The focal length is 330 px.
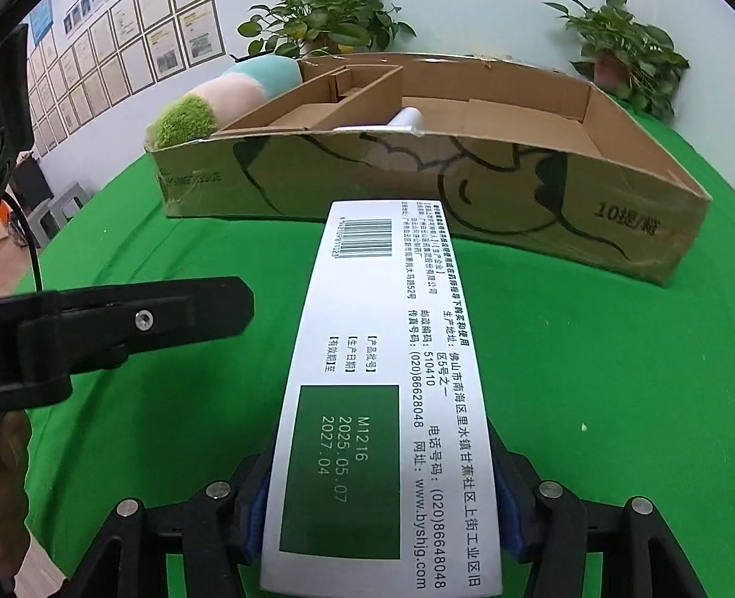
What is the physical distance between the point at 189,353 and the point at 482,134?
320 mm

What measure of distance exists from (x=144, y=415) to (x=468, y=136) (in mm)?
212

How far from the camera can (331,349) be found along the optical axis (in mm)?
103

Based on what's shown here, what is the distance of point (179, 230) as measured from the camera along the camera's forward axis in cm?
23.7

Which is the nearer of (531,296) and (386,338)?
(386,338)

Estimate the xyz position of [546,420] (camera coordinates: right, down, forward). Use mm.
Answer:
(74, 49, 117)

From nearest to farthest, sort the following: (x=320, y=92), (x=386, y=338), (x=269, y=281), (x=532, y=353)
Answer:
(x=386, y=338) < (x=532, y=353) < (x=269, y=281) < (x=320, y=92)

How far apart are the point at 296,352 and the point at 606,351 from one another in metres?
0.144

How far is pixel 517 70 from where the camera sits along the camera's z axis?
0.350 m

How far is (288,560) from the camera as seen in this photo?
59mm

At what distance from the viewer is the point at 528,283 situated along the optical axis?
167 mm

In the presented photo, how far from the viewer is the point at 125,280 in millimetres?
208

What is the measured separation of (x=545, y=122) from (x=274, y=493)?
450 mm

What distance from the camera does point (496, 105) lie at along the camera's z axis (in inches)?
14.83

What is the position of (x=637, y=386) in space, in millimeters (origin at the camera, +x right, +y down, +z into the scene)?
(131, 38, 119)

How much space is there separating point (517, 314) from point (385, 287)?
75 mm

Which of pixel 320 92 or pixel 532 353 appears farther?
pixel 320 92

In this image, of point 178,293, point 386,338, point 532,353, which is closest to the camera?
point 178,293

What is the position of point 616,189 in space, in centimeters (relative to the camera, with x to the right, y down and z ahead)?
(13.1, -6.4, 13.6)

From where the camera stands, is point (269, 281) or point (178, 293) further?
point (269, 281)

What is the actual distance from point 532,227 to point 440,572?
17.6 cm

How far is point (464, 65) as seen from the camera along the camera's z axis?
0.372 m

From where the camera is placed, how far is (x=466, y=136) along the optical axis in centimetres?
14.6
